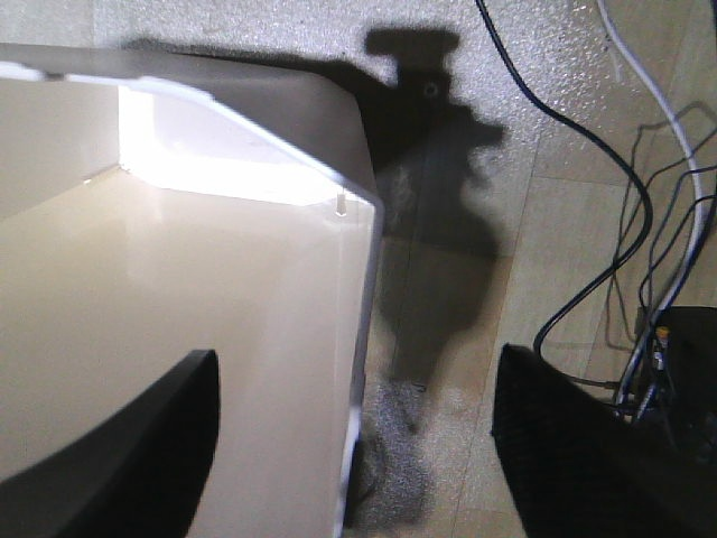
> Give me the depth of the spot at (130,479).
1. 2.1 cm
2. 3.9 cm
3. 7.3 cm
3
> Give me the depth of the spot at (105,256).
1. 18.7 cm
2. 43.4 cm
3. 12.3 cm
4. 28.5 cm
2
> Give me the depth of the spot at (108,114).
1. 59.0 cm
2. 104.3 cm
1
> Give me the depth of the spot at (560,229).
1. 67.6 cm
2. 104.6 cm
1
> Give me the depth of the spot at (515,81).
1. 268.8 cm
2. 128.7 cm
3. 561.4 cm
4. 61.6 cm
4
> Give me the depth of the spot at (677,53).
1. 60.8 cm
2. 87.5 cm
1
